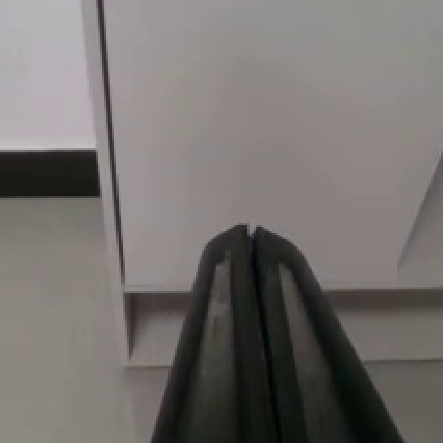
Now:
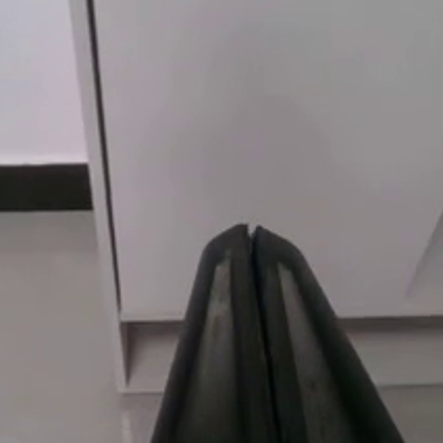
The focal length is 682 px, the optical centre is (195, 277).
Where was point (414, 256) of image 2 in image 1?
[405, 228]
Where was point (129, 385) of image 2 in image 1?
[133, 359]
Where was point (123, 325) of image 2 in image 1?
[126, 296]
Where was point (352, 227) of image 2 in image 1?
[345, 199]
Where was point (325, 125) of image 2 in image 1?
[317, 97]
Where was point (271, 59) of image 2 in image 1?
[266, 32]
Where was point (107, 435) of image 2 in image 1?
[111, 408]
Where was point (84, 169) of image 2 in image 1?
[91, 155]
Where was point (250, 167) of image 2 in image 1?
[247, 138]
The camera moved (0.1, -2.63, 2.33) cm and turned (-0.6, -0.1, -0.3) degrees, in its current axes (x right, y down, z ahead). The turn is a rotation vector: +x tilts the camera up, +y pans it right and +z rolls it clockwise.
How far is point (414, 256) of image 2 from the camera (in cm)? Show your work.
Match in image 1: (405, 228)
Lens distortion: small
With the camera's turn undone = (405, 228) rotated by (0.6, 0.1, 0.3) degrees = (407, 222)
Shift in y = 222 - 256 = -34 px
Pixels from centre = 222 - 277 = -55 px
Depth = (focal length * move down - pixels from centre * move ahead) / shift = (682 * (-2.63) - (-55) * 2.33) / (-34) = (-1793.66 - (-128.15)) / (-34) = -1665.51 / (-34) = 49.0 cm
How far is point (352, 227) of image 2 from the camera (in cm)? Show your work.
Match in image 1: (345, 199)
Lens distortion: small
With the camera's turn undone = (345, 199) rotated by (0.6, 0.1, 0.3) degrees = (347, 193)
Shift in y = 193 - 227 = -34 px
Pixels from centre = 193 - 277 = -84 px
Depth = (focal length * move down - pixels from centre * move ahead) / shift = (682 * (-2.63) - (-84) * 2.33) / (-34) = (-1793.66 - (-195.72)) / (-34) = -1597.94 / (-34) = 47.0 cm
